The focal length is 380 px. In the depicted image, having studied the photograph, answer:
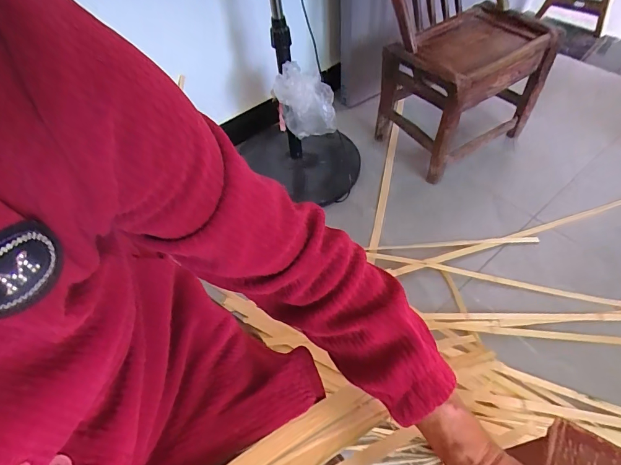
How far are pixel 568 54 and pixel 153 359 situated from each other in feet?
6.299

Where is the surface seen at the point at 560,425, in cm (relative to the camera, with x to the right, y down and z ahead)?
(24.3, 18.8, 37.1)

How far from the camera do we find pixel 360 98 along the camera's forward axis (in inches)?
58.48

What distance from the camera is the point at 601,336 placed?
805 mm

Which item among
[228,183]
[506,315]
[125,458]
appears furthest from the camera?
[506,315]

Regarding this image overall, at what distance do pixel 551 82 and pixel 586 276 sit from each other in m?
0.825

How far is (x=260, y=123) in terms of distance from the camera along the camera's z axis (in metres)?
1.216

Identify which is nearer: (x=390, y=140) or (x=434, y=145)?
(x=434, y=145)

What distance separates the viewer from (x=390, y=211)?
1.164 metres

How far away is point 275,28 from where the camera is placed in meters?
0.963

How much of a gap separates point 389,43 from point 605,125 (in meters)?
0.740

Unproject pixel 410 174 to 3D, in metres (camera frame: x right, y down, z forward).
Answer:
(0.309, -0.179, 1.179)

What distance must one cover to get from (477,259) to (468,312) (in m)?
0.153

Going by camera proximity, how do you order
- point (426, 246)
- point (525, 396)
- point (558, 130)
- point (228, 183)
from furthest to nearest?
point (558, 130)
point (426, 246)
point (525, 396)
point (228, 183)

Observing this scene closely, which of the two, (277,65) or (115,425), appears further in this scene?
(277,65)

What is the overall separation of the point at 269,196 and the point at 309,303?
11.0cm

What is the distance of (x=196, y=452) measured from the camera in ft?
1.024

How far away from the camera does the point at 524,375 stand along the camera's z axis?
75.4cm

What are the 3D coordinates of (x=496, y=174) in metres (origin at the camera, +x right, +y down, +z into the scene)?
(0.539, -0.168, 1.101)

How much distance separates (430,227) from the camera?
1.160 metres

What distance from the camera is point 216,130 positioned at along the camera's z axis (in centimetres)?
26.2

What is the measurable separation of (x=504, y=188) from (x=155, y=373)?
41.64 inches

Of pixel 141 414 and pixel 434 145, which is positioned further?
pixel 434 145
